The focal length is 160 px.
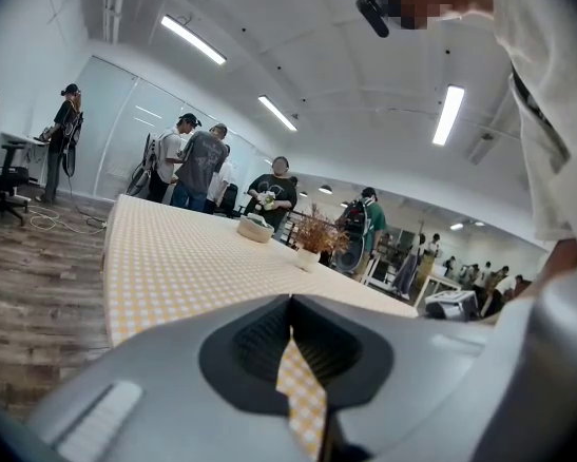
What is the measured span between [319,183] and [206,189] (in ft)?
14.852

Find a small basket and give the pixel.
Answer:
[256,227]

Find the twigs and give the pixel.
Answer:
[314,232]

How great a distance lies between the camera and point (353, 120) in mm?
3157

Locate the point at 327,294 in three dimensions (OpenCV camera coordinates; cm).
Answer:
(12.0, 19.9, 47.5)

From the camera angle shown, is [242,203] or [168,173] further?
[242,203]

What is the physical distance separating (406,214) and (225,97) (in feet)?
19.116

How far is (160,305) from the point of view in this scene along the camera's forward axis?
0.193 m

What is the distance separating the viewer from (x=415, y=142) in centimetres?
268.2

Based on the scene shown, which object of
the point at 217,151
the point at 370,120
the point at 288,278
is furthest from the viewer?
the point at 370,120

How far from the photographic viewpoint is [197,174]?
4.828ft

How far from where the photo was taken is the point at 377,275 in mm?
3943

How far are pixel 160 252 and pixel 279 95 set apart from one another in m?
4.258

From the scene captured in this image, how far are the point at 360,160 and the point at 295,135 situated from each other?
228.7 centimetres

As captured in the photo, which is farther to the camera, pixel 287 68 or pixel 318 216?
pixel 287 68

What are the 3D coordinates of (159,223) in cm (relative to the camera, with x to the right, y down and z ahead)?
(-45.6, -1.9, 47.3)

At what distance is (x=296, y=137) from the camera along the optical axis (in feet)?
14.641

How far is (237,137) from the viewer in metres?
3.478

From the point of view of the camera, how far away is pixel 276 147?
14.927ft
